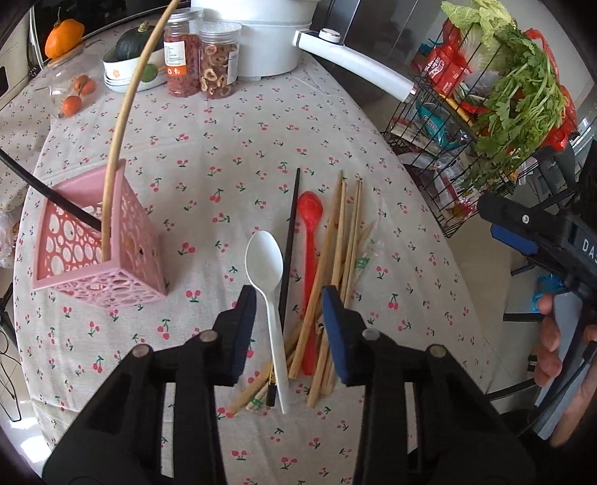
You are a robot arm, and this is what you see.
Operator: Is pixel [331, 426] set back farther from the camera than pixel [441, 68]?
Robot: Nope.
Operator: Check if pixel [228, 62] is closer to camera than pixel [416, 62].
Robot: Yep.
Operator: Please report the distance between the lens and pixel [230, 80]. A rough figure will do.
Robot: 28 cm.
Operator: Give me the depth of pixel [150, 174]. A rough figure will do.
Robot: 22 cm.
